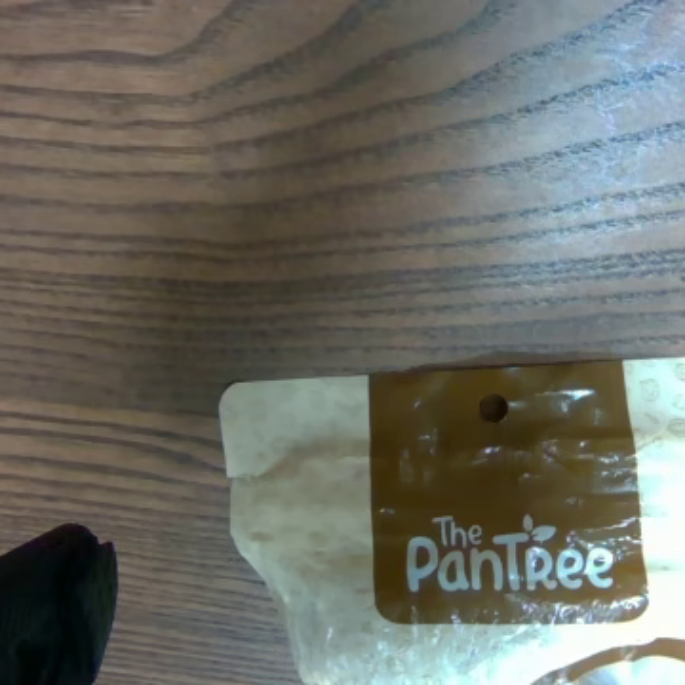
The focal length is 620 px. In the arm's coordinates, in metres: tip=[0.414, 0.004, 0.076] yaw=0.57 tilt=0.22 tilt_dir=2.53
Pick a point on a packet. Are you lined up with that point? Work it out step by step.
Packet: pixel (491, 512)
Going straight down, the gripper lands at: (417, 396)
Offset right in the image ≈ 0.021 m
Offset up in the image ≈ -0.027 m
Image right, in the arm's axes = (cos(yaw), sin(yaw)) = (cos(0.57), sin(0.57)) = (0.842, 0.540)
Image up, in the arm's axes = (-sin(yaw), cos(yaw)) = (-0.540, 0.842)
Move = offset right × image right + offset up × image up = 0.021 × (0.842, 0.540) + (-0.027) × (-0.540, 0.842) = (0.032, -0.011) m
Target = tip + move = (0.414, 0.004) + (0.032, -0.011) = (0.446, -0.007) m
Distance to move = √(0.032² + (-0.011)²) = 0.034 m
Lined up (within 0.02 m)? 0.034 ≥ 0.02, so no
